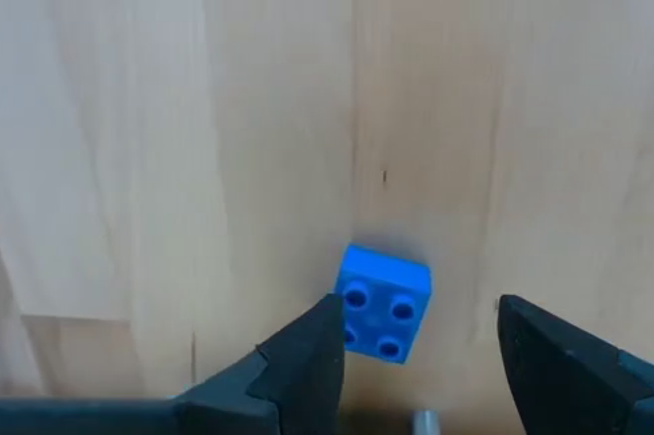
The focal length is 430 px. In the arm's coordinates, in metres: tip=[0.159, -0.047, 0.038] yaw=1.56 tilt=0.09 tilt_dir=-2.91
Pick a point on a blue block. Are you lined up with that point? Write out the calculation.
Blue block: at (383, 282)
Where the gripper would land: (413, 280)
Offset right in the image ≈ -0.010 m
Offset up in the image ≈ 0.000 m
Image right, in the arm's axes = (cos(yaw), sin(yaw)) = (cos(1.56), sin(1.56)) = (0.011, 1.000)
Image up, in the arm's axes = (-sin(yaw), cos(yaw)) = (-1.000, 0.011)
Move = offset right × image right + offset up × image up = -0.010 × (0.011, 1.000) + 0.000 × (-1.000, 0.011) = (0.000, -0.010) m
New position = tip + move = (0.159, -0.047) + (0.000, -0.010) = (0.159, -0.057) m
Distance to move = √(0.000² + (-0.010)²) = 0.010 m
Lined up (within 0.02 m)? 0.010 < 0.02, so yes
